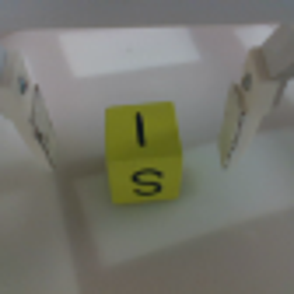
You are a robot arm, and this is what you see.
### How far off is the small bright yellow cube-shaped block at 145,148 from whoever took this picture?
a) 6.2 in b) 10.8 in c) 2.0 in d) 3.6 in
a) 6.2 in

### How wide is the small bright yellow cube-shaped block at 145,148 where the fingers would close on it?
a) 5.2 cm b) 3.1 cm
b) 3.1 cm

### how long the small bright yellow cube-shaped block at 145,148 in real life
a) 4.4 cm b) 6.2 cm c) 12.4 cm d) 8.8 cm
a) 4.4 cm

